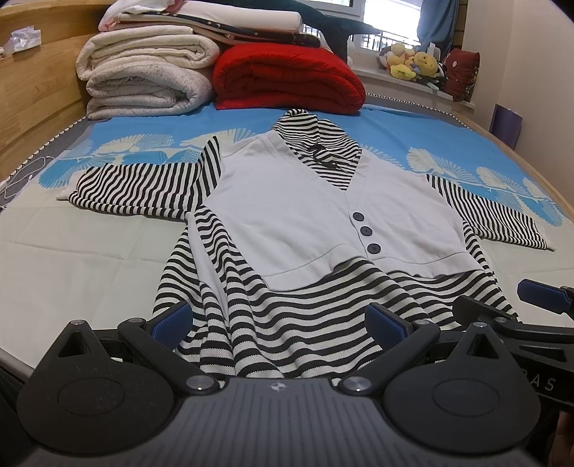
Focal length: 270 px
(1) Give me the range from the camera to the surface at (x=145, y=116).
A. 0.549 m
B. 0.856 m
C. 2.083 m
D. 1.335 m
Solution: B. 0.856 m
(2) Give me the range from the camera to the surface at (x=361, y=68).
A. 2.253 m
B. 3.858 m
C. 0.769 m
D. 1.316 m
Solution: D. 1.316 m
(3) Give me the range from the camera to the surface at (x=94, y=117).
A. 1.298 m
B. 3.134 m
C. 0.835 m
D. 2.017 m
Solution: C. 0.835 m
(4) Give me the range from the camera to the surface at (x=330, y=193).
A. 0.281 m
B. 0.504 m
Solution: B. 0.504 m
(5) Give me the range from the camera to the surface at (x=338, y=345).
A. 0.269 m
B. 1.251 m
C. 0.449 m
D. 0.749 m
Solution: A. 0.269 m
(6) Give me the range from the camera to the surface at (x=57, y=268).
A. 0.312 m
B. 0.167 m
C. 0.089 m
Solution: A. 0.312 m
